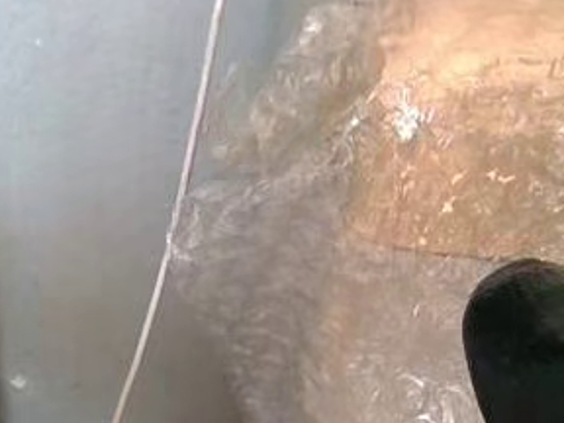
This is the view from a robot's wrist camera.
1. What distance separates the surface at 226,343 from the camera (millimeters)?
247 millimeters
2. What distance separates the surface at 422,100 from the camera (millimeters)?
180 millimeters
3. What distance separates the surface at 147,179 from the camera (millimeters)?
794 millimeters
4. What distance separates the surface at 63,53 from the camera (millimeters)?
720 millimeters
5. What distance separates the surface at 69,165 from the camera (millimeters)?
776 millimeters
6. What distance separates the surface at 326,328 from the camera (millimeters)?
214 millimeters
